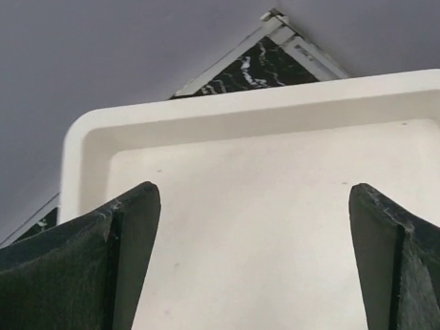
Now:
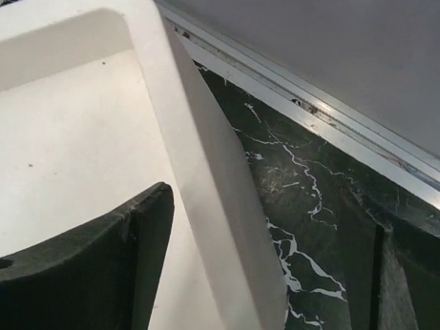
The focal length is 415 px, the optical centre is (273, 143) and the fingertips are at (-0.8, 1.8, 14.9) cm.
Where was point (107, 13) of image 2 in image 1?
[438, 93]
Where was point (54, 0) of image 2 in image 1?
[397, 78]
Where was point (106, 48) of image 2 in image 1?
[410, 114]
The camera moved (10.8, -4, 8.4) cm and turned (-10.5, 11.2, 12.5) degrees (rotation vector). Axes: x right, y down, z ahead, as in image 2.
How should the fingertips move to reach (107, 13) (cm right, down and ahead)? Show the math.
Same point in image 1: (438, 93)
Lens distortion: small
Corrected for the turn = (438, 93) rotated by (10.5, -11.2, -12.5) degrees = (333, -8)
Parallax in x = 333 - 107 = 226 px
Pixels from centre = 333 - 273 = 60 px
Depth = (focal length · move right - pixels from centre · move ahead) / parallax = (415 · 10.8 - 60 · 8.4) / 226 = (4482 - 504) / 226 = 3978 / 226 = 17.6 cm
Right of the camera = (x - centre x) · depth / focal length = (107 - 273) · 17.6 / 415 = -7.0 cm
Down from the camera = (y - centre y) · depth / focal length = (13 - 143) · 17.6 / 415 = -5.5 cm
From the fingertips = (right, down, depth) - fingertips = (-7.0, -5.5, 17.6) - (-0.8, 1.8, 14.9) = (-6.2, -7.3, 2.7) cm
Between the fingers? no
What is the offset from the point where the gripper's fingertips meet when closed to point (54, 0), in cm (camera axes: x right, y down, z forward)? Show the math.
Same point in image 1: (397, 78)
Lens distortion: small
Corrected for the turn = (397, 78) rotated by (10.5, -11.2, -12.5) degrees = (292, -16)
Parallax in x = 292 - 54 = 238 px
Pixels from centre = 292 - 273 = 19 px
Depth = (focal length · move right - pixels from centre · move ahead) / parallax = (415 · 10.8 - 19 · 8.4) / 238 = (4482 - 159.6) / 238 = 4322.4 / 238 = 18.2 cm
Right of the camera ≈ -9.7 cm
Down from the camera ≈ -6.4 cm
From the fingertips = (right, down, depth) - fingertips = (-9.7, -6.4, 18.2) - (-0.8, 1.8, 14.9) = (-8.9, -8.2, 3.3) cm
Between the fingers? no
